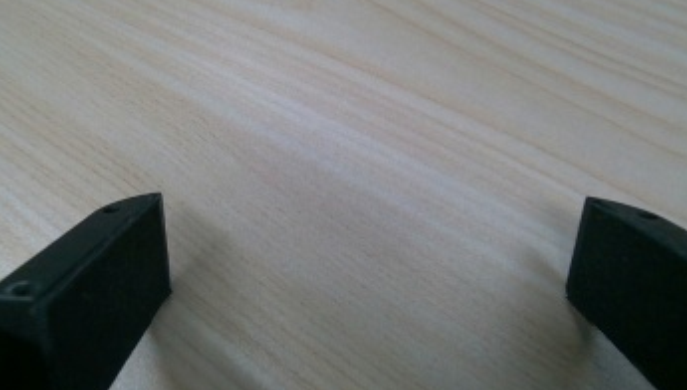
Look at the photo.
(1) Please report the distance between the lens and the point at (46, 26).
Solution: 131 millimeters
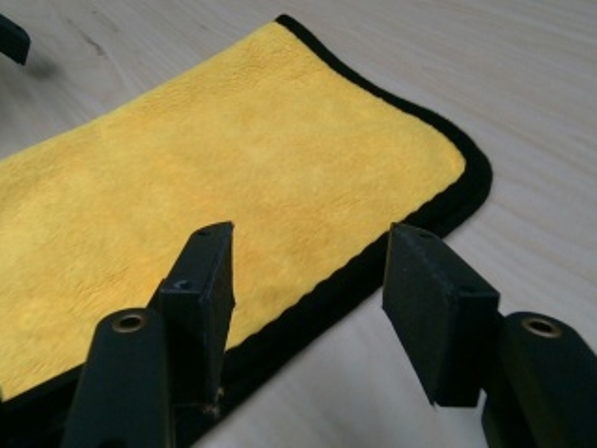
(2) Please report the distance between the lens and the point at (256, 245).
Solution: 183 millimeters
